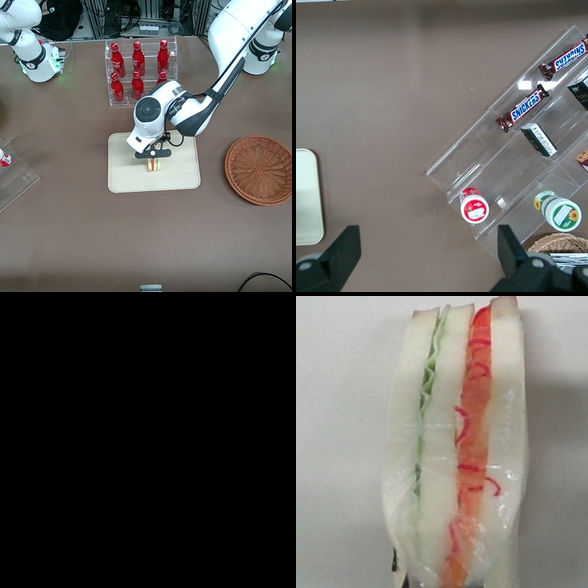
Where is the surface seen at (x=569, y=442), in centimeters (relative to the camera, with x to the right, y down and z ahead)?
(6.4, 0.0, 23.3)

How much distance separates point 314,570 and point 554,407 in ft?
0.53

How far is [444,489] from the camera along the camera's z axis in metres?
0.14

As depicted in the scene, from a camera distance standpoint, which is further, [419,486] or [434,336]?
[434,336]

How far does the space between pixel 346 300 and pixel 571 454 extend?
0.13 metres

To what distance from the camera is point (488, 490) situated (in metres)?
0.14

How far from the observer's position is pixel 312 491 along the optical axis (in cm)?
25.8

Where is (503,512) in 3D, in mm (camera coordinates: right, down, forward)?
(18, 21, 138)

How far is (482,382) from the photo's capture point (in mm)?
158

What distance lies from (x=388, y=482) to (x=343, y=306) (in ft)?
0.38

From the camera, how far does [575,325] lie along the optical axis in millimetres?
216

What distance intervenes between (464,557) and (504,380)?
2.37 inches

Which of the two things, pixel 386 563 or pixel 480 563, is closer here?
pixel 480 563

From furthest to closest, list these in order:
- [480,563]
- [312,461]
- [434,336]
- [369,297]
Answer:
1. [312,461]
2. [369,297]
3. [434,336]
4. [480,563]

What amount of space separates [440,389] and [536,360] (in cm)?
8.1

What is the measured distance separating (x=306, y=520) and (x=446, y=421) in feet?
0.47

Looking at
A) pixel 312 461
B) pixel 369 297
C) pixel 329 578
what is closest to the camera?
pixel 369 297

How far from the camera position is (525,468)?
5.74 inches

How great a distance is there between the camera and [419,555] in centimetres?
13.4

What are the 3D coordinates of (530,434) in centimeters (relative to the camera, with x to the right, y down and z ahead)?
(4.5, -0.4, 23.4)

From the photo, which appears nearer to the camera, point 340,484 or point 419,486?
point 419,486

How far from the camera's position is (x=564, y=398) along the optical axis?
226 mm

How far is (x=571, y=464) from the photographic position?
236 mm
